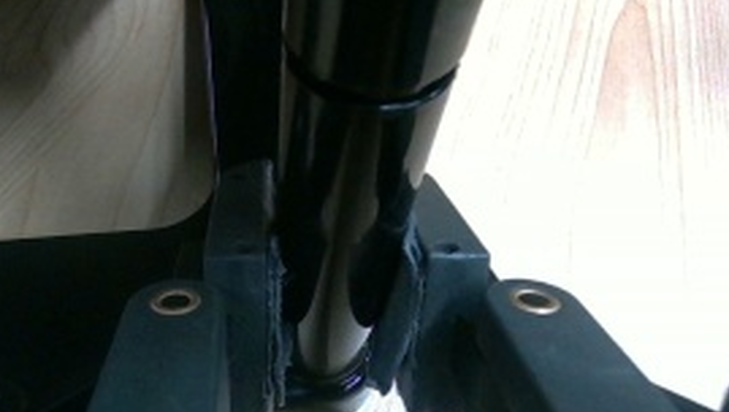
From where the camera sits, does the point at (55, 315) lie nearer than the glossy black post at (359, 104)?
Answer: No
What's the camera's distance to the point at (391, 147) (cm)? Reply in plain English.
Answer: The range from the camera to the point at (391, 147) is 6.7 cm.
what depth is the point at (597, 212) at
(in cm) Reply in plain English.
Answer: The point at (597, 212) has a depth from the camera of 15.0 cm.
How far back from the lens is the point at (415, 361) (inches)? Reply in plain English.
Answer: Looking through the camera, the point at (415, 361) is about 3.4 in away.
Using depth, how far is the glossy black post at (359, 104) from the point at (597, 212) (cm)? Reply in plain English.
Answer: The distance separating the glossy black post at (359, 104) and the point at (597, 212) is roughly 10.5 cm.
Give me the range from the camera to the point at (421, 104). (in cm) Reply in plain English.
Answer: The point at (421, 104) sits 6.4 cm from the camera.
